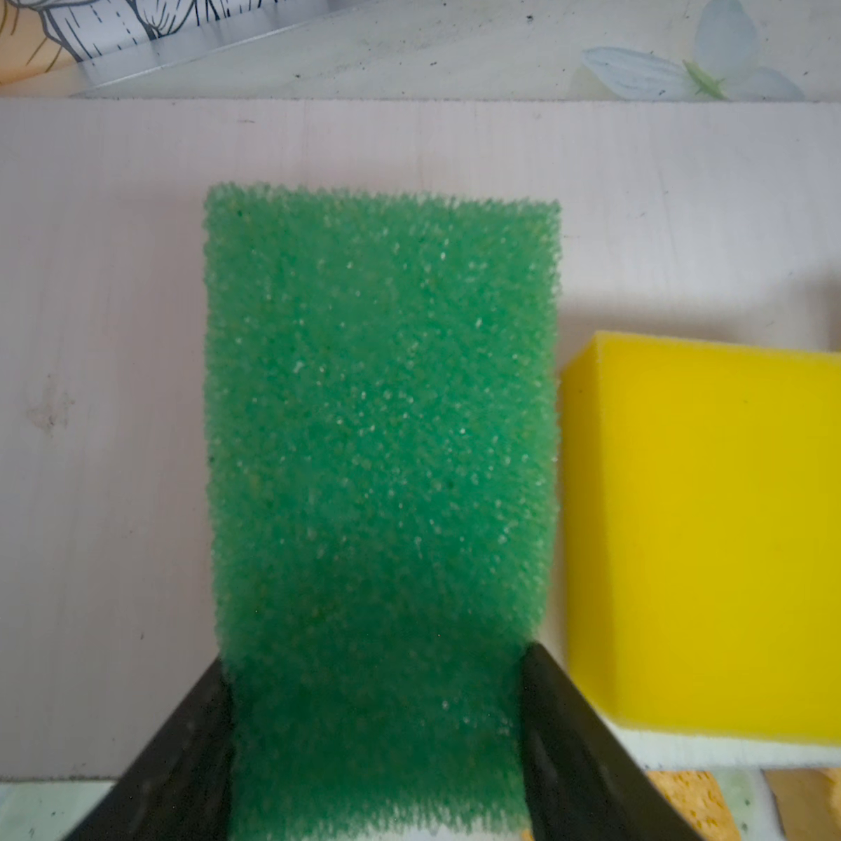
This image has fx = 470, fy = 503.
Using column numbers that increase to the right, is the column of the green sponge at (x=380, y=340) the bigger number compared with the plain yellow foam sponge at (x=740, y=611)? No.
If I put my fingers on the right side of the plain yellow foam sponge at (x=740, y=611), from the camera's view, are they between the plain yellow foam sponge at (x=740, y=611) and the green sponge at (x=380, y=340)? No.
